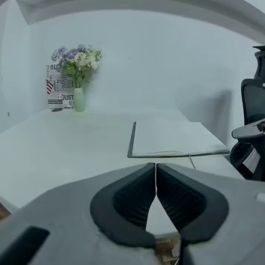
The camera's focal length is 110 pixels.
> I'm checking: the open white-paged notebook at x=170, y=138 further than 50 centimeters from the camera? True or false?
False.
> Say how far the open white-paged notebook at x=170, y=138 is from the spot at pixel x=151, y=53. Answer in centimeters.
Around 47.6 centimeters.
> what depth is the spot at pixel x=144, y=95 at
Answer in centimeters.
Around 62.3 centimeters.
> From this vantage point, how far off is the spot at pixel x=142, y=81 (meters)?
Around 0.586 meters.
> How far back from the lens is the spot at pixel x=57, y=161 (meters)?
Around 0.274 meters.
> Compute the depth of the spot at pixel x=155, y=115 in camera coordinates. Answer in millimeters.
Around 564 millimeters.
